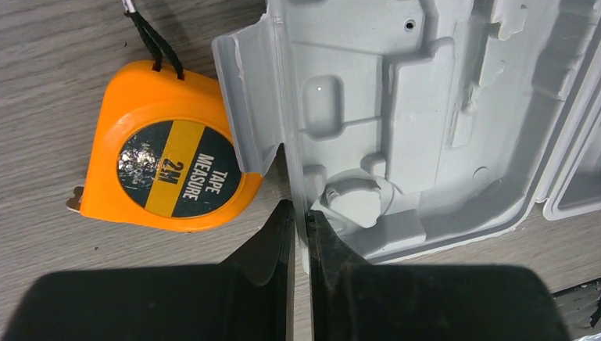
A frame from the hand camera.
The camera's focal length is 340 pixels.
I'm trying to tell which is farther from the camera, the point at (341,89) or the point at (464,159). Depth comparison of the point at (341,89) and the point at (464,159): the farther is the point at (464,159).
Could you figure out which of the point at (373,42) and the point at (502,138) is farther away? Given the point at (373,42) and the point at (502,138), the farther one from the lens is the point at (502,138).
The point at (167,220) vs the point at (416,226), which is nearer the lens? Comparing the point at (167,220) with the point at (416,226), the nearer to the camera is the point at (167,220).
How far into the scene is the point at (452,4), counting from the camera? By my estimate, the point at (452,4) is 0.109 m from the camera.
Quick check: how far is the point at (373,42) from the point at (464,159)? The point at (464,159) lies at a distance from the point at (373,42) of about 0.077 m.
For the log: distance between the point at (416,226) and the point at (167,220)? The straight-line distance between the point at (416,226) and the point at (167,220) is 0.115 m.
